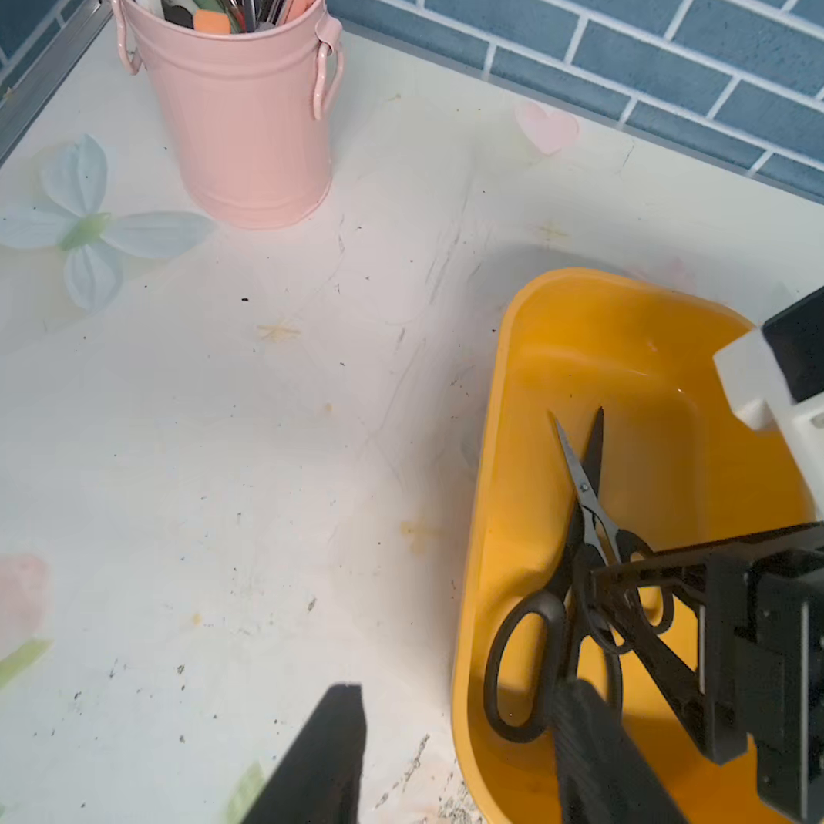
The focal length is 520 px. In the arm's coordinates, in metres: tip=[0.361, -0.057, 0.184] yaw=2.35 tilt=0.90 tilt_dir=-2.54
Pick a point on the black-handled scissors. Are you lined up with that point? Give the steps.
Black-handled scissors: at (595, 533)
Going straight down, the gripper lands at: (381, 650)
Gap right in the image ≈ 0.109 m
Gap up in the image ≈ 0.053 m
Image right, in the arm's axes = (cos(yaw), sin(yaw)) = (cos(2.35), sin(2.35)) = (-0.703, 0.711)
Image up, in the arm's axes = (-sin(yaw), cos(yaw)) = (-0.711, -0.703)
Move = gap right × image right + gap up × image up = 0.109 × (-0.703, 0.711) + 0.053 × (-0.711, -0.703) = (-0.114, 0.040) m
New position = tip + move = (0.361, -0.057) + (-0.114, 0.040) = (0.247, -0.017) m
Distance to move = √((-0.114)² + 0.040²) = 0.121 m
Lined up (within 0.02 m)? 0.121 ≥ 0.02, so no
